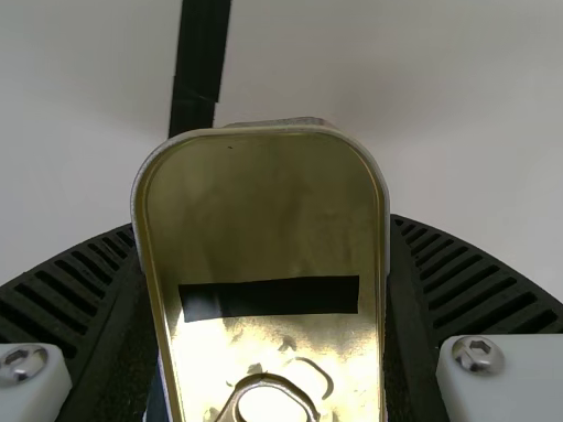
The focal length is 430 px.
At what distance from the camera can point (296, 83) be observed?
180 millimetres

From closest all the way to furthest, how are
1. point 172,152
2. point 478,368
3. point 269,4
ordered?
point 478,368 → point 172,152 → point 269,4

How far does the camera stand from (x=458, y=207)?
187 mm

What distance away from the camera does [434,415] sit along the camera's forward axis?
0.060 metres

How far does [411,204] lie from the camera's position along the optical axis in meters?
0.187

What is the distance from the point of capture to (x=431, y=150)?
7.19 inches

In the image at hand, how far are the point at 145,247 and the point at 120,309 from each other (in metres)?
0.015

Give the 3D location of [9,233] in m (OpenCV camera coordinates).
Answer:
(-0.120, 0.010, 0.196)

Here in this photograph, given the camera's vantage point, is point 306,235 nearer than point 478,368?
No

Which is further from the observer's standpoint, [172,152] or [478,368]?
[172,152]

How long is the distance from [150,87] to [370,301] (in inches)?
5.32

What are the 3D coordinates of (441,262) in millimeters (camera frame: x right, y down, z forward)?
(35, 11, 93)

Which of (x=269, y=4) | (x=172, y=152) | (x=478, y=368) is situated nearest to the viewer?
(x=478, y=368)

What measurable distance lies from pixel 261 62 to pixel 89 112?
0.076 metres

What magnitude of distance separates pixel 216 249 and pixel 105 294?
0.024m

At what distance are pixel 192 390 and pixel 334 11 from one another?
0.488 feet

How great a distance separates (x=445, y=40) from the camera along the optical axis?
174mm

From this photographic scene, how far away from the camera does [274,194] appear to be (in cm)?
9.2

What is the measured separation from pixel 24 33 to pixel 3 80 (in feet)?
0.071

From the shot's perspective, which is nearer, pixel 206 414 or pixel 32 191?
pixel 206 414

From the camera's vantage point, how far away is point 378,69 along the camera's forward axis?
0.177m

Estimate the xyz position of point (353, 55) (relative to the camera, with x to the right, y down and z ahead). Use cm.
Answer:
(3.0, -6.5, 17.7)

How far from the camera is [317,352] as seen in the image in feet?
0.322
